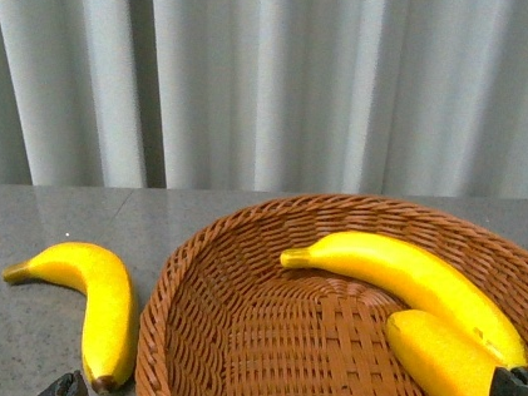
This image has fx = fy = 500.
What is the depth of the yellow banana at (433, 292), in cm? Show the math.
Real span ~ 15.8 cm
Opposite edges: (317, 241), (515, 329)
Span in pixels = sqrt((515 - 317)**2 + (329 - 241)**2) = 217 px
Depth = focal length * real span / span in pixels = 500 * 15.8 / 217 = 36.4 cm
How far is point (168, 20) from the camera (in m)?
0.541
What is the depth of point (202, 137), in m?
0.624
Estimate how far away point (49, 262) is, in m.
0.414
